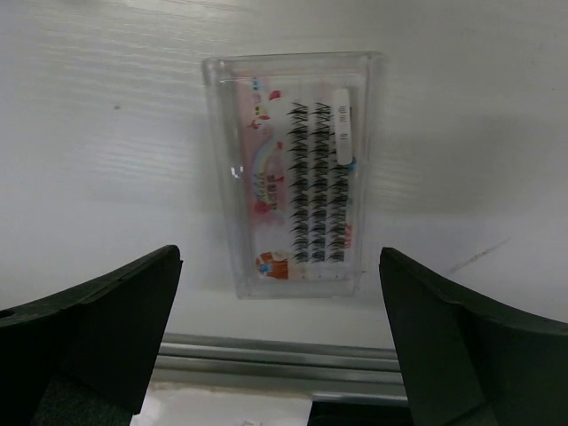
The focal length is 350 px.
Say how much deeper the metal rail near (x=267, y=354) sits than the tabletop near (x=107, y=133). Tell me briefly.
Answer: Close to 0.071 m.
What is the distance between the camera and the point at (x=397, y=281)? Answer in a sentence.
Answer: I'd say 0.123 m.
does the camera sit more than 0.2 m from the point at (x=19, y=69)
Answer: No.
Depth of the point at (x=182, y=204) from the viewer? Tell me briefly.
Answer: 0.166 m.
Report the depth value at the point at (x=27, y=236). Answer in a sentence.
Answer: Its depth is about 0.177 m.
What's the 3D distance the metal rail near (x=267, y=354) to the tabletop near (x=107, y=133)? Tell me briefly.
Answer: Around 0.157 m, point to point.
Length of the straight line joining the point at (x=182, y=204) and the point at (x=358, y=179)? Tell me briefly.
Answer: Estimated: 0.084 m.
